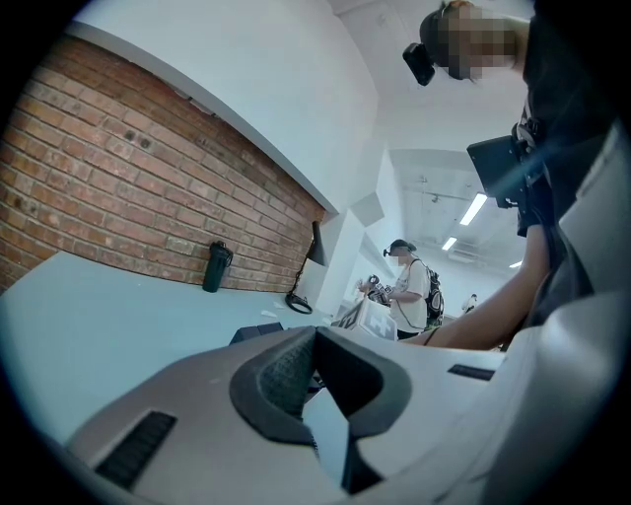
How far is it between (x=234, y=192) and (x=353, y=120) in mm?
1056

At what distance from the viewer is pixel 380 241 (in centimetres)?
221.6

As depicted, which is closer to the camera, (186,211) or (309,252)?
(186,211)

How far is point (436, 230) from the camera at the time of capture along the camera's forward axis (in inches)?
158.53

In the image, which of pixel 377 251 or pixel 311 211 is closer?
pixel 311 211

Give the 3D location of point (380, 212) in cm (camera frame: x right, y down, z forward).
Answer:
(53.7, -32.3, 117.3)

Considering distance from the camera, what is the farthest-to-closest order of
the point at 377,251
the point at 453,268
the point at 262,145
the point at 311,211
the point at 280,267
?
the point at 453,268, the point at 377,251, the point at 311,211, the point at 280,267, the point at 262,145

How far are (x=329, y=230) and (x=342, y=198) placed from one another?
248 mm

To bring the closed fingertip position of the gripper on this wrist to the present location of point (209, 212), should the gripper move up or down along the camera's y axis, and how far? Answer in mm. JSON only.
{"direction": "up", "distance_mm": 210}

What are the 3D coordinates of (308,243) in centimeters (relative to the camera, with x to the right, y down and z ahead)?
(-5.7, -5.6, 106.4)

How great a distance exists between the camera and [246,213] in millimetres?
656

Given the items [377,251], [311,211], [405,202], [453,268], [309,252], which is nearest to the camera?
[309,252]

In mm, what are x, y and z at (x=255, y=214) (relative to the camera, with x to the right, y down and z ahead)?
(-297, -180, 693)

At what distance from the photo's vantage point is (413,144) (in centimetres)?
97.8

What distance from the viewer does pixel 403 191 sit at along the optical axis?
3.031m

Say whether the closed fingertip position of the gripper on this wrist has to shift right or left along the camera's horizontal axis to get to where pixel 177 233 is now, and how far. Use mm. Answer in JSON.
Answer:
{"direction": "left", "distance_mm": 527}

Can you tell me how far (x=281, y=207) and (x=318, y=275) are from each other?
1.700ft

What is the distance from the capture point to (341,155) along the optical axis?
90.3cm

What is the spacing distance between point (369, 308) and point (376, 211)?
3.704 feet

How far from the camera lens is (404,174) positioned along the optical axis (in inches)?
98.45

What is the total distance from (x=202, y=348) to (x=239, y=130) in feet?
2.411

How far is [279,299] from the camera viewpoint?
82.5 cm

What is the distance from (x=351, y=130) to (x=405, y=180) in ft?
8.043

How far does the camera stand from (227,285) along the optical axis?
65.0 cm

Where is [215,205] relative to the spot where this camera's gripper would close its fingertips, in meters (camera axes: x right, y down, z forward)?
(-0.423, -0.241, 0.423)

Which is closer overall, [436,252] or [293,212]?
[293,212]

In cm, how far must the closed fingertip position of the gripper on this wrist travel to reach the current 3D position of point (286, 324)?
52.5
